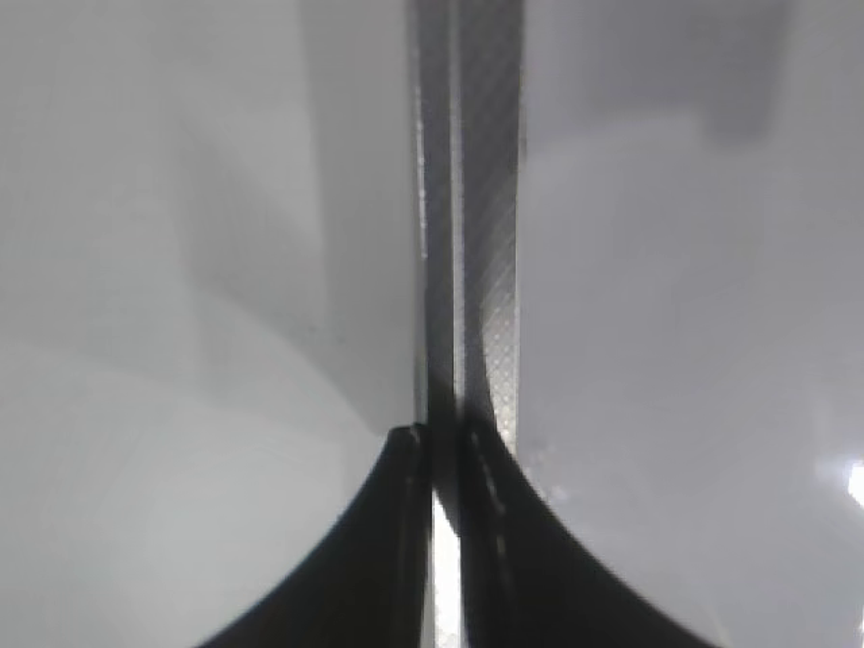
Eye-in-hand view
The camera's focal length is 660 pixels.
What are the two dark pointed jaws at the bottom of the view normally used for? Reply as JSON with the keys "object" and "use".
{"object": "gripper jaws", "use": "grasping and holding objects"}

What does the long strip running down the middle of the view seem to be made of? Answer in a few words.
Possibly metal or shiny plastic

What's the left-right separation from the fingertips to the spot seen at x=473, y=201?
Right: 4 mm.

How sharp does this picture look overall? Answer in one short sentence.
The picture is rather blurry, with soft edges and little fine detail.

